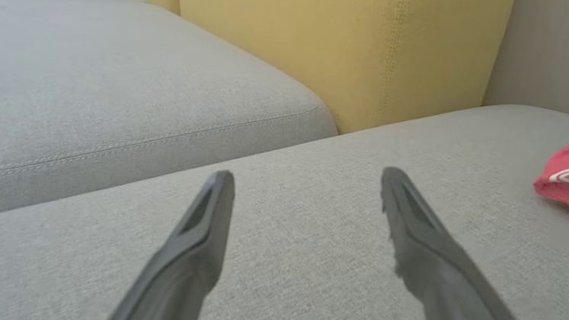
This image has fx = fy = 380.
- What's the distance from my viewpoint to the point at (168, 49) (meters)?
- 0.742 m, roughly.
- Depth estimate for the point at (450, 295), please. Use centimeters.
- I'd say 6.7 cm.
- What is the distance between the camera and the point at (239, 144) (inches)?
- I'd say 21.2 in.
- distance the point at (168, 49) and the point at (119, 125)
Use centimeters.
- Straight line: 31.4 cm.
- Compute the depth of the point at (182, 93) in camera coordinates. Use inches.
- About 21.8 in.
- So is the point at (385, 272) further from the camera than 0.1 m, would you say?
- yes
